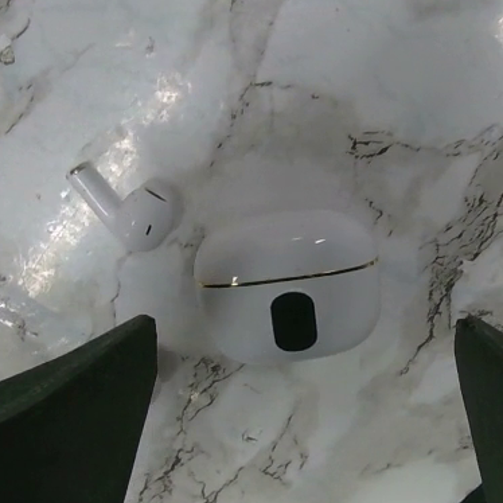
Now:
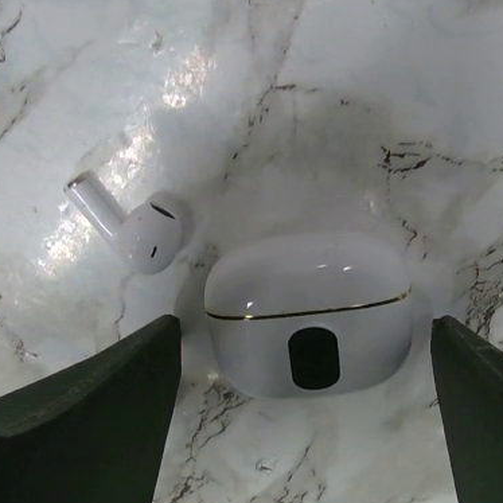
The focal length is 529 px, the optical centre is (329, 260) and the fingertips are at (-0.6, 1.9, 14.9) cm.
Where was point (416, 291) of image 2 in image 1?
[383, 262]
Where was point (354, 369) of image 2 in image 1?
[330, 331]
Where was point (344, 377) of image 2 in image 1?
[321, 338]
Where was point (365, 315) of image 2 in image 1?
[337, 281]
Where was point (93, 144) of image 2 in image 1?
[92, 136]
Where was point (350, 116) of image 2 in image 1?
[320, 109]
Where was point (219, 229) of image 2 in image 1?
[206, 211]
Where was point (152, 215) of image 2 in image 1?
[146, 198]
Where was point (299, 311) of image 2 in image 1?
[279, 278]
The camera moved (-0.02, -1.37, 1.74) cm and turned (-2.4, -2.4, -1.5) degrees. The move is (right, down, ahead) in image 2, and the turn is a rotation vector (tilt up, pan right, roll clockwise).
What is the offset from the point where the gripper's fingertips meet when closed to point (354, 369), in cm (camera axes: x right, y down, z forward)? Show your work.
Match in image 1: (330, 331)
Lens distortion: small
Without the rotation = (330, 331) rotated by (2.4, 2.4, 1.5) degrees = (351, 309)
Disparity in y = 309 − 369 = -60 px
Pixels from centre = 309 − 260 = 49 px
Depth = (focal length × move down − pixels from centre × move ahead) / disparity = (529 × (-1.37) − 49 × 1.74) / (-60) = (-724.73 − 85.26) / (-60) = -809.99 / (-60) = 13.5 cm
Right of the camera = (x − centre x) × depth / focal length = (354 − 329) × 13.5 / 529 = 0.6 cm
Down from the camera = (y − centre y) × depth / focal length = (369 − 260) × 13.5 / 529 = 2.8 cm
From the fingertips = (right, down, depth) − fingertips = (0.6, 2.8, 13.5) − (-0.6, 1.9, 14.9) = (1.2, 0.9, -1.4) cm
Would the fingertips close on that exact spot? yes
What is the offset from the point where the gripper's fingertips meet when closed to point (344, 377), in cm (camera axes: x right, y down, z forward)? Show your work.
Match in image 1: (321, 338)
Lens distortion: small
Without the rotation = (321, 338) rotated by (2.4, 2.4, 1.5) degrees = (341, 316)
Disparity in y = 316 − 377 = -61 px
Pixels from centre = 316 − 260 = 56 px
Depth = (focal length × move down − pixels from centre × move ahead) / disparity = (529 × (-1.37) − 56 × 1.74) / (-61) = (-724.73 − 97.44) / (-61) = -822.17 / (-61) = 13.5 cm
Right of the camera = (x − centre x) × depth / focal length = (344 − 329) × 13.5 / 529 = 0.4 cm
Down from the camera = (y − centre y) × depth / focal length = (377 − 260) × 13.5 / 529 = 3.0 cm
From the fingertips = (right, down, depth) − fingertips = (0.4, 3.0, 13.5) − (-0.6, 1.9, 14.9) = (1.0, 1.1, -1.4) cm
Would the fingertips close on that exact spot? yes
